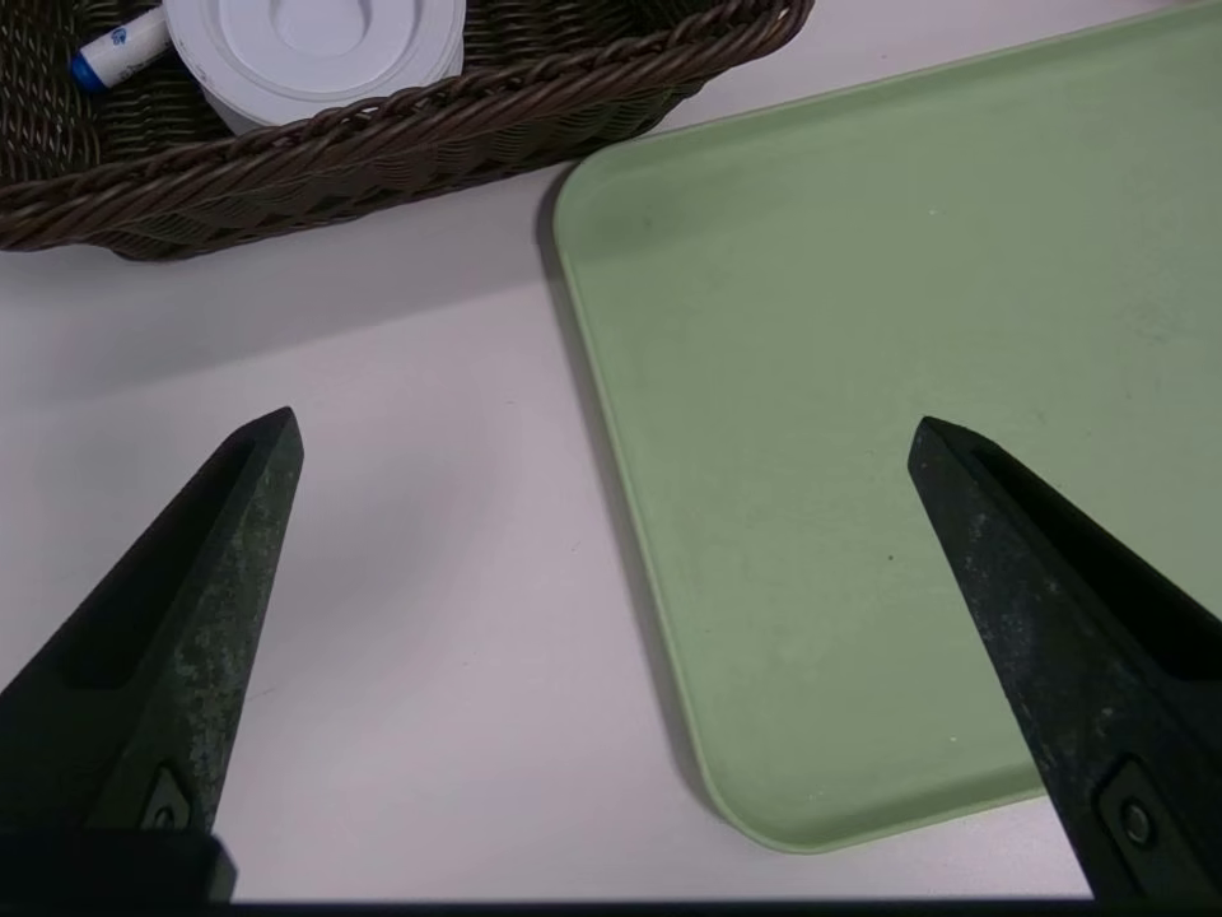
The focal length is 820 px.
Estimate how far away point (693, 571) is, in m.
0.301
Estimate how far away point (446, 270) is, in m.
0.333
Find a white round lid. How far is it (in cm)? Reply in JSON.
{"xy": [289, 59], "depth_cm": 29.5}
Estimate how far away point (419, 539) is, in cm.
31.0
